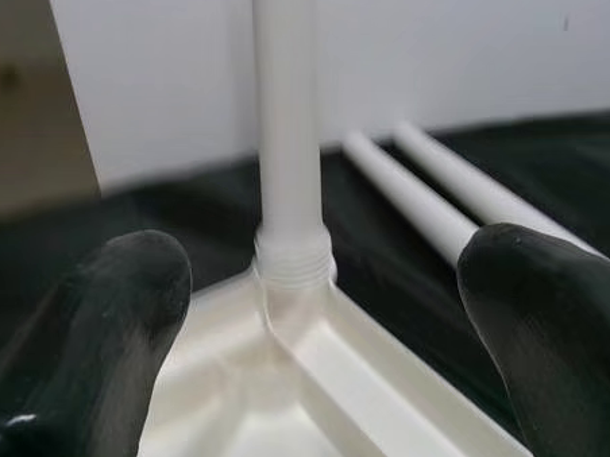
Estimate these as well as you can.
Q: In this image, is the point at (510, 178) over 10 inches away from the camera?
A: Yes
Q: Which has more distance from the camera: the point at (281, 375) or the point at (606, 452)?
A: The point at (281, 375)
Q: Which has the larger distance to the camera, the point at (267, 438) or the point at (510, 306)?
A: The point at (267, 438)
Q: How much distance separates the camera from the point at (356, 428)? Give it in inches. Roughly is fine.
A: ~10 inches
